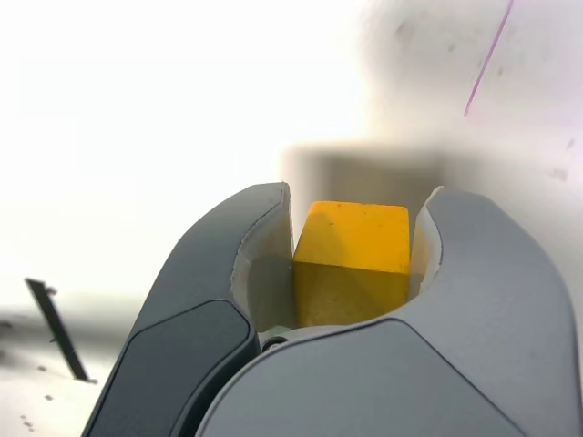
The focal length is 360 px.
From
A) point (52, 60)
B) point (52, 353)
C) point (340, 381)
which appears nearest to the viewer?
point (340, 381)

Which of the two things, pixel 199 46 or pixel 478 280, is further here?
pixel 199 46

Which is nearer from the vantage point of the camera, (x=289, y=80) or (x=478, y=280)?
(x=478, y=280)

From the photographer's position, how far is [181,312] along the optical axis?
73mm

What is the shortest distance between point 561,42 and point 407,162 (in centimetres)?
7.4

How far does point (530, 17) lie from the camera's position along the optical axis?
137mm

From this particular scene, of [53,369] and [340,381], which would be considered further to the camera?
[53,369]

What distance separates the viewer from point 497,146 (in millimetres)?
164

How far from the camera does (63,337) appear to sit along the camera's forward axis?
343mm

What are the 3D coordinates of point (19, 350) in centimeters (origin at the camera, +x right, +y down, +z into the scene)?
(-28.8, 14.0, 37.7)

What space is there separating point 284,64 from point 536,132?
4.64 inches

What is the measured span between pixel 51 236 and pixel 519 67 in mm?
311

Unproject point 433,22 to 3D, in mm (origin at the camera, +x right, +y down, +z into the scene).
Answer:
(59, -81, 145)

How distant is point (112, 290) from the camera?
0.29 meters

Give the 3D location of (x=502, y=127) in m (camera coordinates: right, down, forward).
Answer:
(0.097, -0.042, 0.160)

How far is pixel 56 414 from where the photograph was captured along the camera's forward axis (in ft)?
1.48

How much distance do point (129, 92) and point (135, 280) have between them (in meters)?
0.15

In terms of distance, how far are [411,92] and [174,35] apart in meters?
0.12

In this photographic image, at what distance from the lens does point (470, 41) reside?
14.5 cm

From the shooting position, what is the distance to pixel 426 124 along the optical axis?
16.6 cm

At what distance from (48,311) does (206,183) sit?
0.761ft

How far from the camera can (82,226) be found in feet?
0.83

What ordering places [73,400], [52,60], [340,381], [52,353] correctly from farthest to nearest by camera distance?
[73,400] > [52,353] > [52,60] > [340,381]
